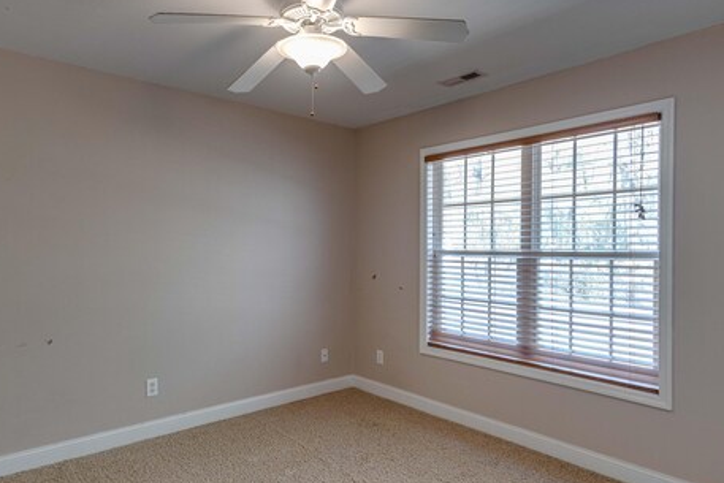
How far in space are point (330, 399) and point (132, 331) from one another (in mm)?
1757

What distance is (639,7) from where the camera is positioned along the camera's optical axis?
2.33 metres

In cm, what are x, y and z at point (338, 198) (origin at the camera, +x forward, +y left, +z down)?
(439, 23, -39)

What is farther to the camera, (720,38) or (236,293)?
(236,293)

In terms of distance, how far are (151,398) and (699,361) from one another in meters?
3.28

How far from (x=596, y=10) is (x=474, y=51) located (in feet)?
2.07

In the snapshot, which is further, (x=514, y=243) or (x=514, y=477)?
(x=514, y=243)

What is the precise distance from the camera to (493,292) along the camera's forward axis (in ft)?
11.5

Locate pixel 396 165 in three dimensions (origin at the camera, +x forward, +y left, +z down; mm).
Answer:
(4151, -289, -647)

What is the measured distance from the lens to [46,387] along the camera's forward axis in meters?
2.77

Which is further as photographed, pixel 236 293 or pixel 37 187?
pixel 236 293

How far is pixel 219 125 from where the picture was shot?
140 inches

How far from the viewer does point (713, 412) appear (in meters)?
2.51

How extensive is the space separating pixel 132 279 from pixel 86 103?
1.16 m

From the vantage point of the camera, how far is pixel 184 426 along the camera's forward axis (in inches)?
131

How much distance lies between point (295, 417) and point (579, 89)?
117 inches

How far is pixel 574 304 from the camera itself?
307cm

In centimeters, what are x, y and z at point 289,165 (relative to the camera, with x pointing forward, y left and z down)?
(403, 62, -64)

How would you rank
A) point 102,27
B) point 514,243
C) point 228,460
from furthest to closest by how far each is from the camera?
point 514,243 > point 228,460 > point 102,27

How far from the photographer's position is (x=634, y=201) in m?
2.82

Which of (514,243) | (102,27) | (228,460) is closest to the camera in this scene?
(102,27)

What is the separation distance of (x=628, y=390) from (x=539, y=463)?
69 cm

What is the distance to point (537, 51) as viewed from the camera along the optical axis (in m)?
2.80
